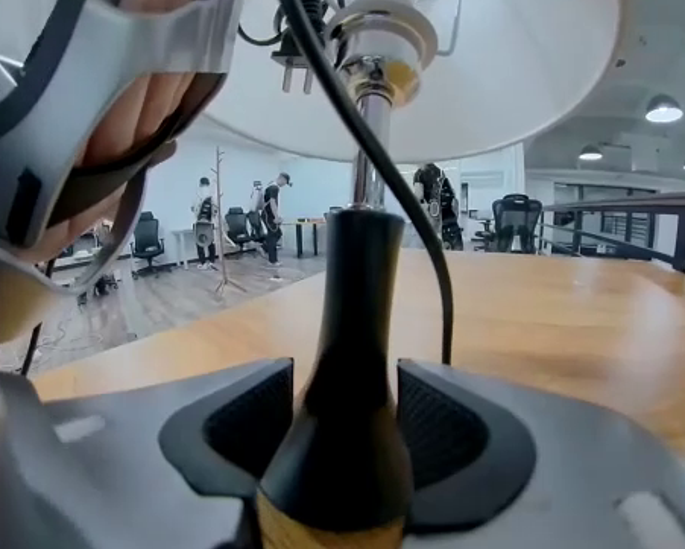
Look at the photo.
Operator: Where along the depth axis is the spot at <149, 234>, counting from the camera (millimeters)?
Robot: Approx. 3284 millimeters.
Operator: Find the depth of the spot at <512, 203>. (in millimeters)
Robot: Approx. 2120 millimeters.
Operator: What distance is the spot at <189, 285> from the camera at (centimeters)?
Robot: Approx. 285.1 centimeters.
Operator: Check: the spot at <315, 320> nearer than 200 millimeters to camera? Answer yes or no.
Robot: No.
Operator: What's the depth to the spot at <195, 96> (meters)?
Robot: Approx. 0.080 meters.
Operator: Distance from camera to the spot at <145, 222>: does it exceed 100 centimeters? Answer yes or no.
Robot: Yes.
